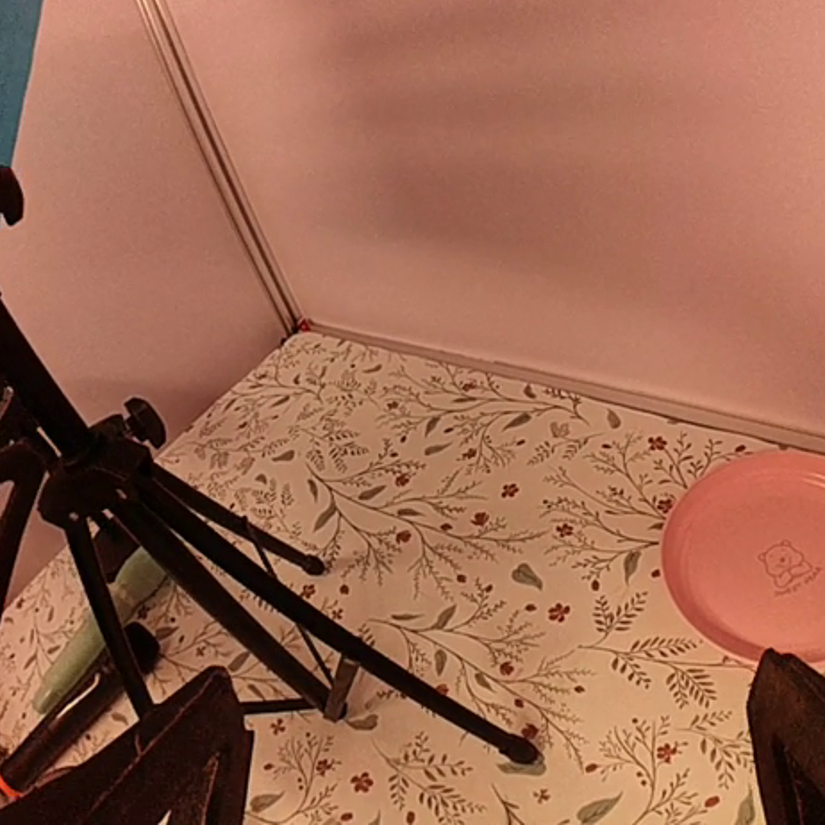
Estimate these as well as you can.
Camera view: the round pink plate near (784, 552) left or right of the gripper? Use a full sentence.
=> Measured against the claw, the round pink plate near (784, 552) lies right.
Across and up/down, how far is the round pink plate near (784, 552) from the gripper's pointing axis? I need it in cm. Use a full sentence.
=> It's 22.9cm to the right and 20.9cm down in the gripper's frame.
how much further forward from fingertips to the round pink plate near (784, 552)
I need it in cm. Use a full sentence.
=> For the fingertips to be even with the round pink plate near (784, 552), the arm must advance 27.2cm.
